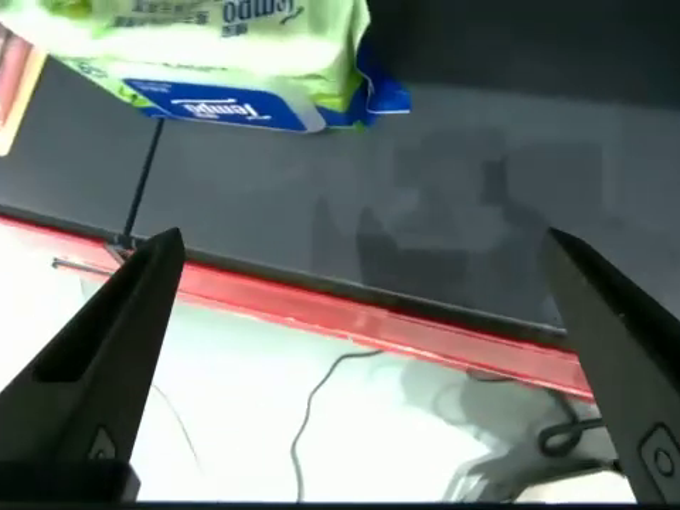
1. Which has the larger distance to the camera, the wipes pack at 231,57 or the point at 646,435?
the wipes pack at 231,57
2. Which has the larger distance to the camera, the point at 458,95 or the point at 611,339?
the point at 458,95
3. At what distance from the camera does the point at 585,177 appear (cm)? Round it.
26 cm
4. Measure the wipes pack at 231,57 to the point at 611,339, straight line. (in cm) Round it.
20 cm
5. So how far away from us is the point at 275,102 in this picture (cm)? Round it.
25 cm
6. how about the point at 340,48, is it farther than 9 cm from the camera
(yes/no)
yes
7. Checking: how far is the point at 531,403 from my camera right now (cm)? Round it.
98 cm
